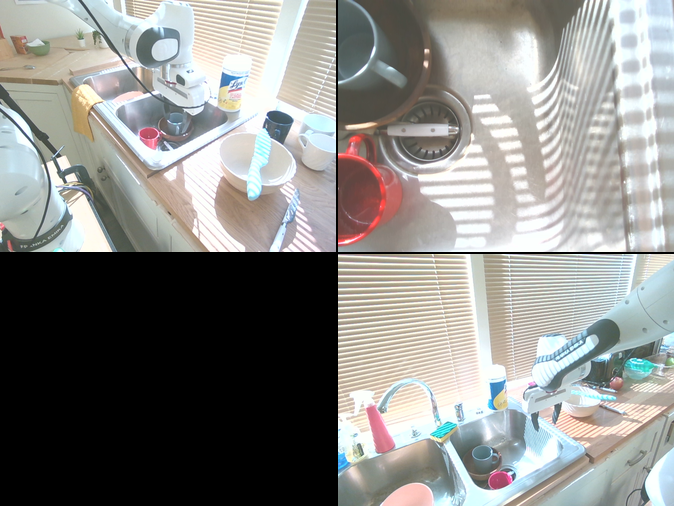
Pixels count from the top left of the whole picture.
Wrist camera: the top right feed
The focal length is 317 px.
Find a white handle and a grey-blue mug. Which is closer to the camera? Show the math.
White handle: at (417, 130), depth ≈ 39.4 cm
Grey-blue mug: at (377, 66), depth ≈ 31.7 cm
Comparison: 31.7 < 39.4
Closer to the camera: grey-blue mug
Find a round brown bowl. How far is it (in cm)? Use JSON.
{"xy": [397, 99], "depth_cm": 37.3}
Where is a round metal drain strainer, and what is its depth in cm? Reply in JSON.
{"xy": [430, 152], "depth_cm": 42.3}
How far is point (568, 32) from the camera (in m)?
0.341
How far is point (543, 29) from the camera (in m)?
0.398
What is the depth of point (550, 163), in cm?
39.0
